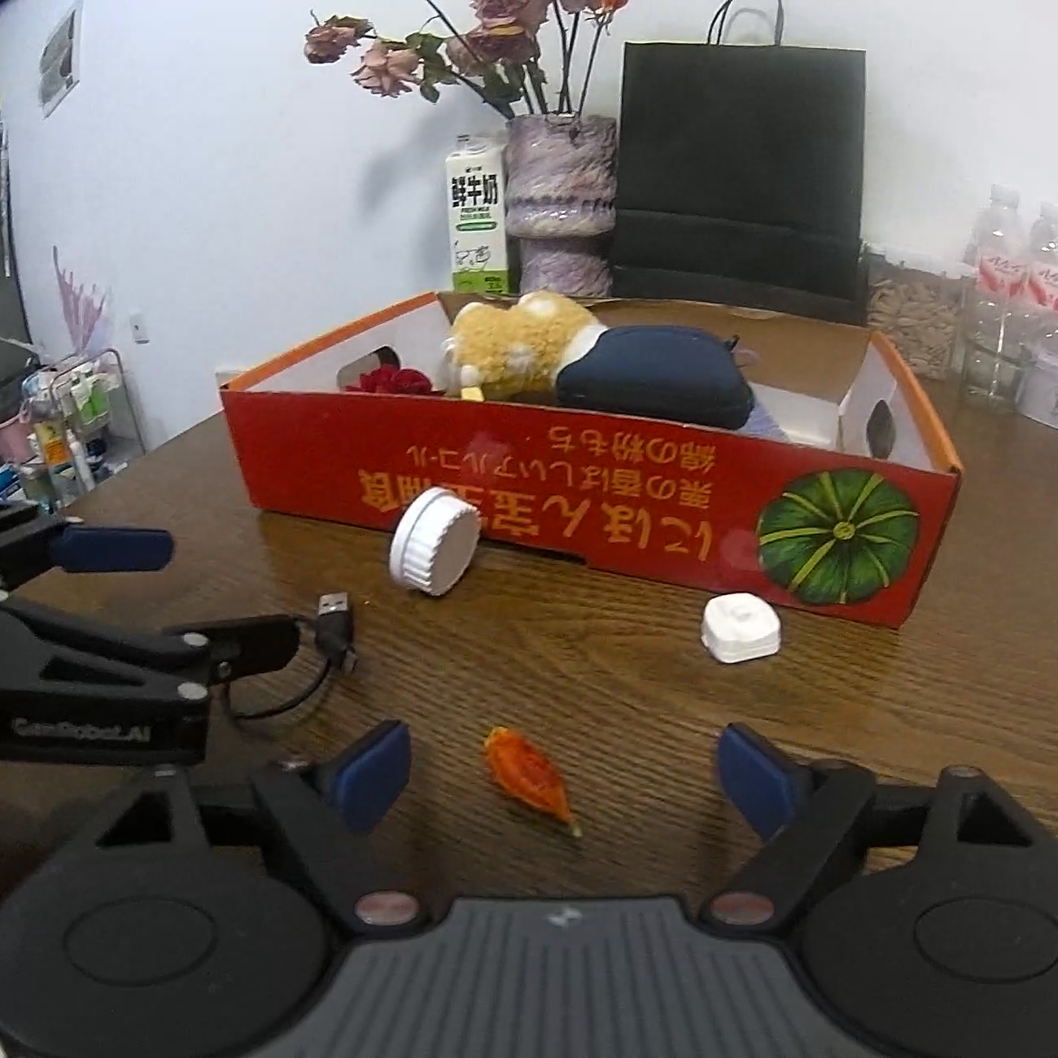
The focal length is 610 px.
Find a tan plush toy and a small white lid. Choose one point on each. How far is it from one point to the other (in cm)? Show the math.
Tan plush toy: at (514, 351), depth ~ 33.9 cm
Small white lid: at (437, 534), depth ~ 21.7 cm
Offset across the image ~ 12.1 cm
Depth offset = 33.9 - 21.7 = 12.2 cm
Distance = sqrt(offset across the image**2 + depth offset**2) = sqrt(12.1**2 + 12.2**2) = 17.2 cm
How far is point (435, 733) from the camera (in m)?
0.19
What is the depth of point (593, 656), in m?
0.21
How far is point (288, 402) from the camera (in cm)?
24.7
